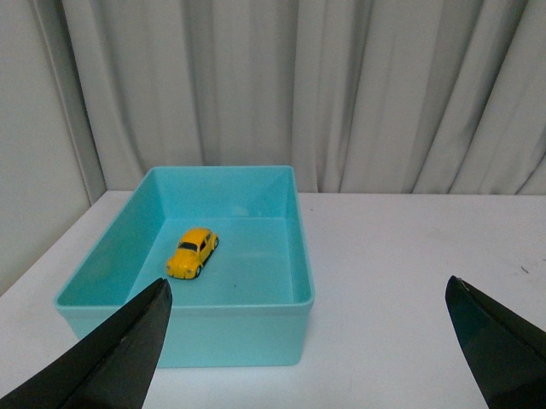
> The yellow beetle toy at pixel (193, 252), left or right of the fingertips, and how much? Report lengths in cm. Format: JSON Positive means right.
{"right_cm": -11.5}
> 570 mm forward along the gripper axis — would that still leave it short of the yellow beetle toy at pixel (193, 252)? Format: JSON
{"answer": false}
